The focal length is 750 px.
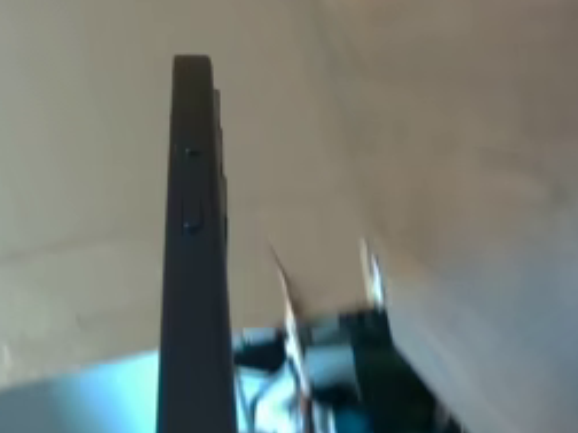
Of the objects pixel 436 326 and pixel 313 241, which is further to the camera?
pixel 313 241

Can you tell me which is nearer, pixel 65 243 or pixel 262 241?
pixel 65 243

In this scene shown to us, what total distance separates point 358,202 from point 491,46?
1.354ft

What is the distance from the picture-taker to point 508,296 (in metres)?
0.48

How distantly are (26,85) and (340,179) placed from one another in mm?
342

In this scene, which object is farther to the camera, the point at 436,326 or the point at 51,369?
the point at 51,369

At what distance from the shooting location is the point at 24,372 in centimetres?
75.9

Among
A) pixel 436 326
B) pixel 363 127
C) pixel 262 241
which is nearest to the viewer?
pixel 436 326

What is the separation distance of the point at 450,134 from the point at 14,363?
19.98 inches

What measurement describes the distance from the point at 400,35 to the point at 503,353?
0.802ft

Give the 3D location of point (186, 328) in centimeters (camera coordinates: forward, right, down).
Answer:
(8.5, -1.2, 1.3)

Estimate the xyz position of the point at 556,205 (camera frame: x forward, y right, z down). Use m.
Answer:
(0.396, 0.136, -0.005)

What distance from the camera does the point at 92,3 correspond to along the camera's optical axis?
0.74 m

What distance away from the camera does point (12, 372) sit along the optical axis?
75.6 centimetres

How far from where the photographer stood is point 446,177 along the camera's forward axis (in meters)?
0.55

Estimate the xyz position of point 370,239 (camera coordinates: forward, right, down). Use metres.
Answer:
(0.830, 0.087, 0.026)

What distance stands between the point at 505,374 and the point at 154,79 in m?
0.45

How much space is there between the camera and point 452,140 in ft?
1.70

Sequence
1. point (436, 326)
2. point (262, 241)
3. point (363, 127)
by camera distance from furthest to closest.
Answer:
point (262, 241) > point (363, 127) > point (436, 326)

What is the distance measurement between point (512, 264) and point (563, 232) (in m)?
0.07

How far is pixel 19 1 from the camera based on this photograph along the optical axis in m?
0.72

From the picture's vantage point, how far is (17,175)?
0.73m

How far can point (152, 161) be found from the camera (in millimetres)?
765
